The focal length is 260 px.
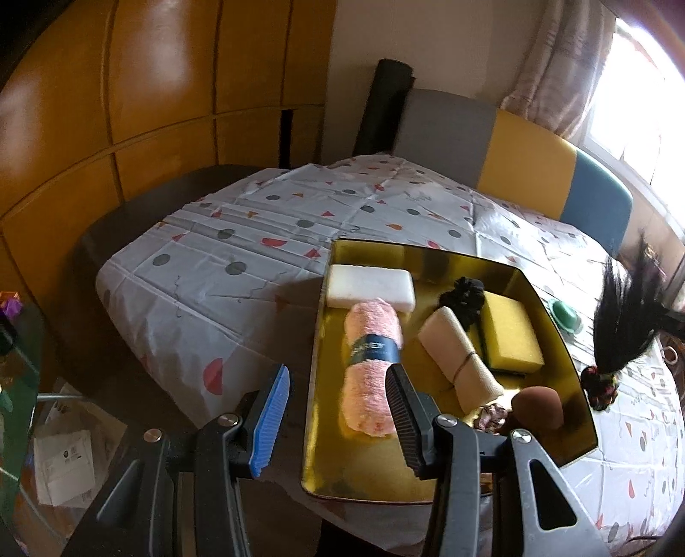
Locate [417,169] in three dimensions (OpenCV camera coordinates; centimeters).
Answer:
(26.8, -43.3, 77.5)

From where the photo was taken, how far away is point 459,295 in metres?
0.275

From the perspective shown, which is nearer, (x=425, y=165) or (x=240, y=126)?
(x=240, y=126)

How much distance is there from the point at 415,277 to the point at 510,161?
858 mm

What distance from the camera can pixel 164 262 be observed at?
33.7cm

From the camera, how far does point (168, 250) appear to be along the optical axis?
36.0cm

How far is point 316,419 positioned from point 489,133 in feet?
3.626

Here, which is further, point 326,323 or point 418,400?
point 326,323

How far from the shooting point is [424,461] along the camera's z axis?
63mm

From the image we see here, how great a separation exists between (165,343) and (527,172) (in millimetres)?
1181

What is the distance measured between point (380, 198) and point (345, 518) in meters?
0.568

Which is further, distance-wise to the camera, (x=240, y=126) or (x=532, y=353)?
(x=240, y=126)

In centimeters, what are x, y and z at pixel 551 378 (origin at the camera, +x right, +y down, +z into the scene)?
(25.4, 9.3, 22.4)

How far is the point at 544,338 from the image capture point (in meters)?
0.249

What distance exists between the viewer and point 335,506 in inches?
6.45

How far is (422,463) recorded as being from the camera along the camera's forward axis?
0.204 ft

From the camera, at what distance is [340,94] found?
1.130 meters

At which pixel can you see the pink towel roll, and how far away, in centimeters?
[370, 364], 20.5 centimeters
